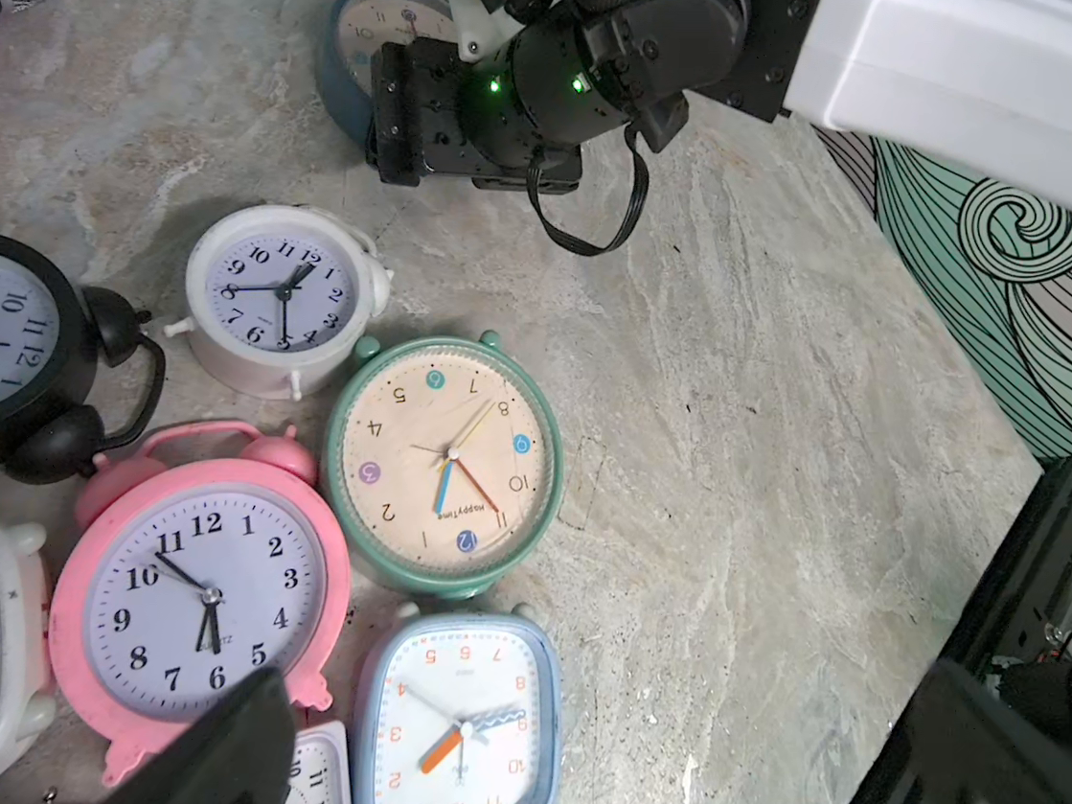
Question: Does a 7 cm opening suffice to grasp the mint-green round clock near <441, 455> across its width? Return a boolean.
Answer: false

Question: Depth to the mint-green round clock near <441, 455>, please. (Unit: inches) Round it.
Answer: Roughly 13 in.

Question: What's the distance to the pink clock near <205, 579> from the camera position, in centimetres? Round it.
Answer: 27 cm or so.

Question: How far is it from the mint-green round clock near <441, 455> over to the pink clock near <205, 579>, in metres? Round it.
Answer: Around 0.11 m.

